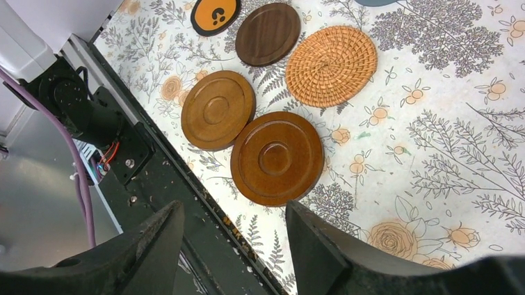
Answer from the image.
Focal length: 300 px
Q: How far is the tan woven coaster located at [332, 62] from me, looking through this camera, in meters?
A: roughly 0.333 meters
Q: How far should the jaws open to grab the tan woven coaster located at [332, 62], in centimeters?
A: roughly 9.8 centimeters
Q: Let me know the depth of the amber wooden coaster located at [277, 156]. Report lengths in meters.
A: roughly 0.341 meters
